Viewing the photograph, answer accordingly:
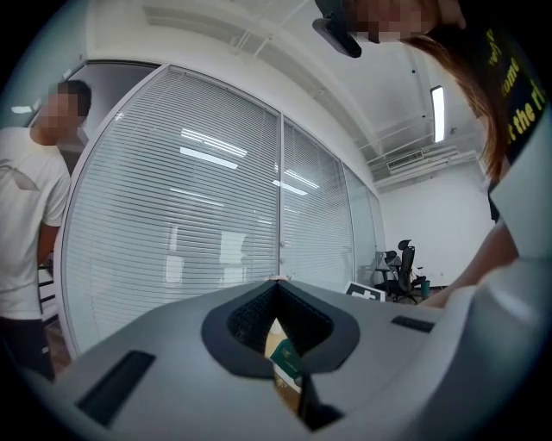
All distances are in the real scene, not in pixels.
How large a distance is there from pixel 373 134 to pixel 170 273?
352.2cm

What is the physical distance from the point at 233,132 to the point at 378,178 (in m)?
3.725

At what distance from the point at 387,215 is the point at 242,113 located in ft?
12.251

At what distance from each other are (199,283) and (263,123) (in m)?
1.117

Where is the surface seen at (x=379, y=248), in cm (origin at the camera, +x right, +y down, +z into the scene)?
(197.8, 57.6, 209.7)

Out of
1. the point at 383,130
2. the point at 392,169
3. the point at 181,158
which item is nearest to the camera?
the point at 181,158

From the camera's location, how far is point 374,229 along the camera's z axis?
6.811 feet

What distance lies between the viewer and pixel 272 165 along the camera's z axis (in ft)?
2.735

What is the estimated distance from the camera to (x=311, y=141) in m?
1.242

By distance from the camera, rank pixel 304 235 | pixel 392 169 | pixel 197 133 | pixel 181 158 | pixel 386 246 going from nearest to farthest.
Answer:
pixel 181 158 < pixel 197 133 < pixel 304 235 < pixel 392 169 < pixel 386 246

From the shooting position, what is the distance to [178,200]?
0.485 m

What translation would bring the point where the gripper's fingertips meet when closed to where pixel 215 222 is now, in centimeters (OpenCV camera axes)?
(-28.9, -3.5, 45.4)

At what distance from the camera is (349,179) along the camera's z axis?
65.87 inches

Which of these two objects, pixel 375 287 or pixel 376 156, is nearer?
pixel 375 287

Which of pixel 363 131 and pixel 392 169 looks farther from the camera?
pixel 392 169

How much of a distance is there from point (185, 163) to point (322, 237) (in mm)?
1016

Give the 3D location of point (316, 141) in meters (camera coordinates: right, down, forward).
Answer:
(0.441, -0.861, 1.291)

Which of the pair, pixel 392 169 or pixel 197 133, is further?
pixel 392 169

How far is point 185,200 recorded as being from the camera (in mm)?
502

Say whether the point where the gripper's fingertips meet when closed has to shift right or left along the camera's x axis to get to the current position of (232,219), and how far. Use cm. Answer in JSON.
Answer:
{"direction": "left", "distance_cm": 22.3}

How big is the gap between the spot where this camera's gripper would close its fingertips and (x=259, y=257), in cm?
57.7

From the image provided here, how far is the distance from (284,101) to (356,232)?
1749mm

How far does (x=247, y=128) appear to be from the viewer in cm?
77.4

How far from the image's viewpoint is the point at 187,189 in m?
0.511

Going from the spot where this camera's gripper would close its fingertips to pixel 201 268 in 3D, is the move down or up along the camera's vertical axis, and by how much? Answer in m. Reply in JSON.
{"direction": "down", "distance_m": 0.160}

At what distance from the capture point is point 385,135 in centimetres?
204.0

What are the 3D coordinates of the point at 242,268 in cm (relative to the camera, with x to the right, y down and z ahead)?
(-16.4, 24.2, 59.9)
